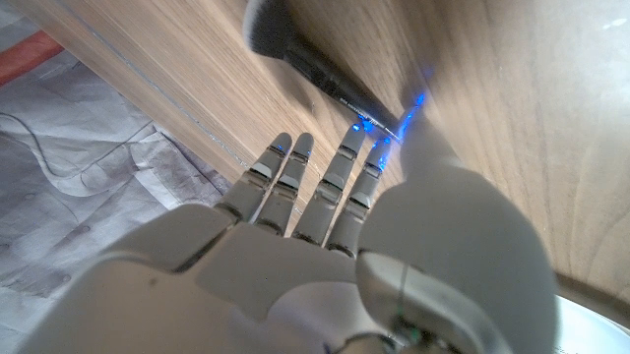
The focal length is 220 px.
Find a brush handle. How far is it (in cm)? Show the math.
Position in the image: (307, 59)
Edge pixels: (289, 45), (394, 131)
Size in pixels = √((394 - 289)² + (131 - 45)²) = 136 px
Actual size ≈ 8.3 cm
Distance from the camera = focal length · actual size / size in pixels = 220 · 8.3 / 136 = 13.4 cm
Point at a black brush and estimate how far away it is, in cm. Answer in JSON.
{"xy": [274, 39], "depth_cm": 12.8}
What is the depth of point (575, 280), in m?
0.181
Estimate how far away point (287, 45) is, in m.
0.130
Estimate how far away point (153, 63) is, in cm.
28.1
